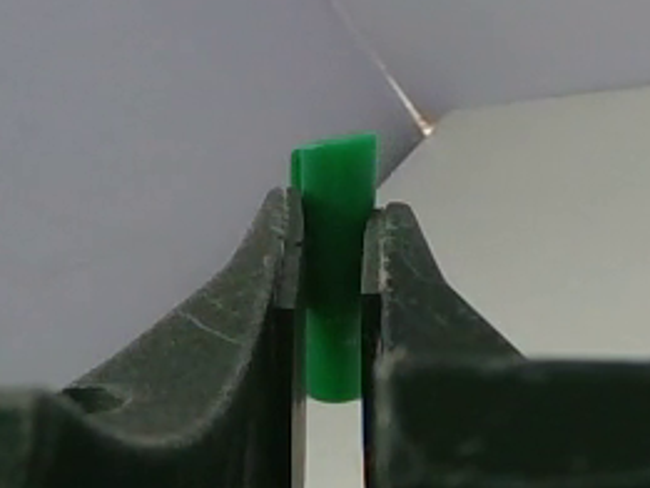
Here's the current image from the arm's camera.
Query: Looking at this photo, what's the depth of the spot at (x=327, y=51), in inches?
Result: 39.2 inches.
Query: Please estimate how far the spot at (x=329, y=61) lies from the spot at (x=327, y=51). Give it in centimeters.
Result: 1.1 centimeters.
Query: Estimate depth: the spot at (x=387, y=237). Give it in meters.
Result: 0.126 meters.
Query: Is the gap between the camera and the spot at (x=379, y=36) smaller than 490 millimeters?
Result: No.
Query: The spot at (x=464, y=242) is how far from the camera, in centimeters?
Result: 77.3 centimeters.
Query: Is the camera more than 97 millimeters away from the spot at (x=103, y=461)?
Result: No.
